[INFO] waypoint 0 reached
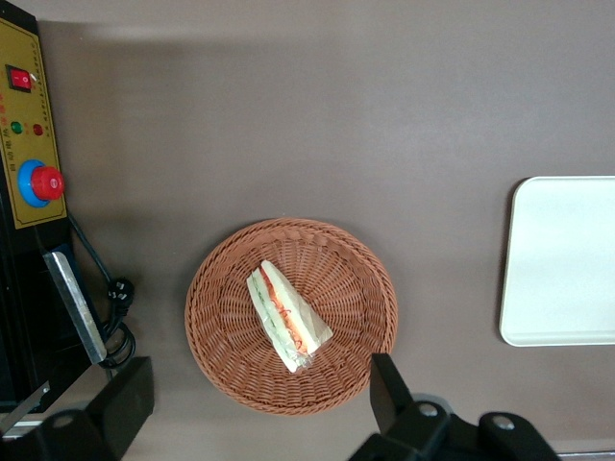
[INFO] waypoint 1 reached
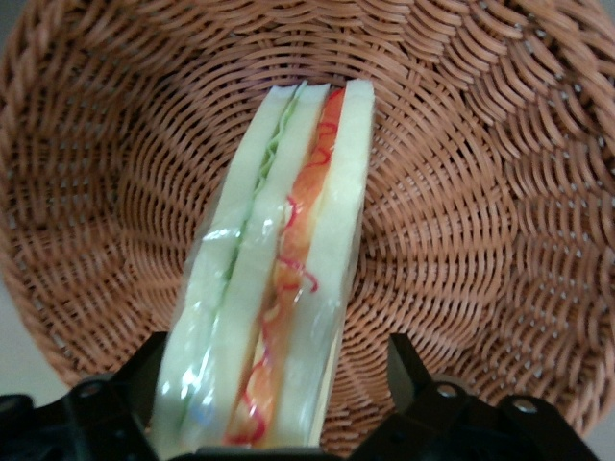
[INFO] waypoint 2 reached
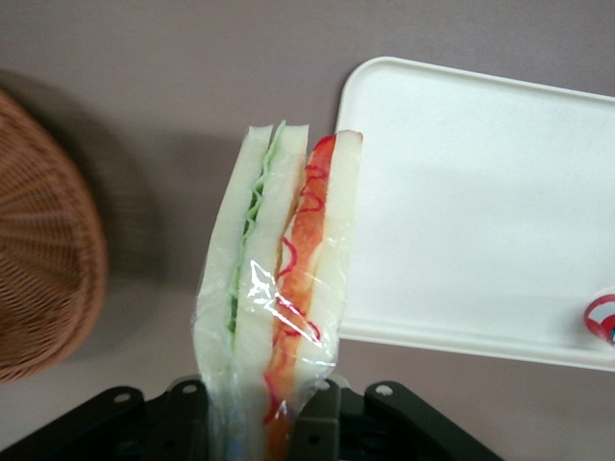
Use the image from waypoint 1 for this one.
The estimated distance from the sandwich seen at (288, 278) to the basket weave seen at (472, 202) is 107 mm.
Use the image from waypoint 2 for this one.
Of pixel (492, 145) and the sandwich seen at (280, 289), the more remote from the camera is pixel (492, 145).
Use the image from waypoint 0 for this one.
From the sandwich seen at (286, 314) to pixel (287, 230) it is 110 mm.
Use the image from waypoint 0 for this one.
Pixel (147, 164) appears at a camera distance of 521 mm.
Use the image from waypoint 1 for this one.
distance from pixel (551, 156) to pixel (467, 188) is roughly 36 mm
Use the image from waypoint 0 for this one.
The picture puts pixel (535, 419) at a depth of 621 mm.
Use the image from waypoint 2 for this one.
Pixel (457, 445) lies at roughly 89 mm from the camera.
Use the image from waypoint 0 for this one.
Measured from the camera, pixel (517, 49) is 505 mm away.
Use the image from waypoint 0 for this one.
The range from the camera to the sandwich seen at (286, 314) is 469 mm.
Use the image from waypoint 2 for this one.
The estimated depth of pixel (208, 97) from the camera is 320 mm.
